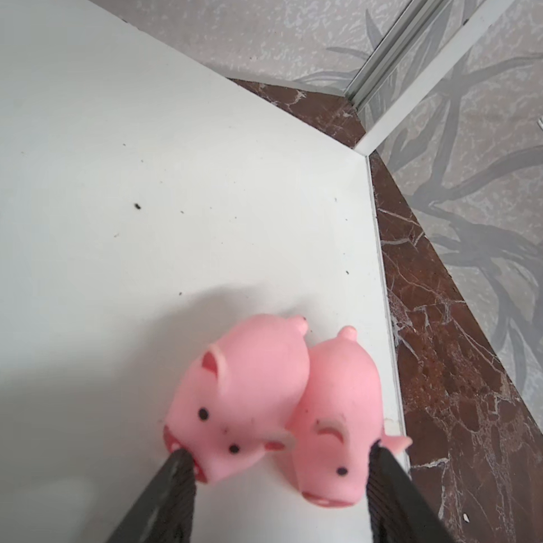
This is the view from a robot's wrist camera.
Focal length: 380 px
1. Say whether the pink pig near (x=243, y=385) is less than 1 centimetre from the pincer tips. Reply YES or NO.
NO.
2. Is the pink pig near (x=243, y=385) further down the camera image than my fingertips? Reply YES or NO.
NO.
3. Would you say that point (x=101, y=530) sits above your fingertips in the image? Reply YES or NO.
NO.
